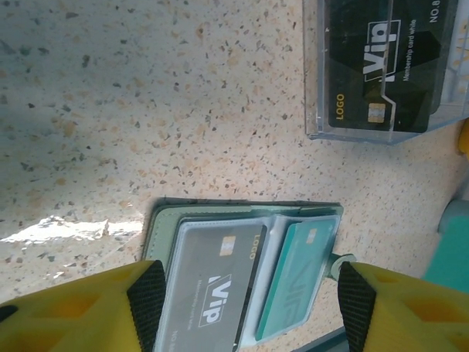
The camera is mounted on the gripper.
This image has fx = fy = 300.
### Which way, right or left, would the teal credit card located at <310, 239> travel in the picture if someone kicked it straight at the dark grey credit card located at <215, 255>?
left

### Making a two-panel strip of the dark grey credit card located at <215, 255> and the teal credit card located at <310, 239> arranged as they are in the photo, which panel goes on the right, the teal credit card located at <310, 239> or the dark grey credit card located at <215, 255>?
the teal credit card

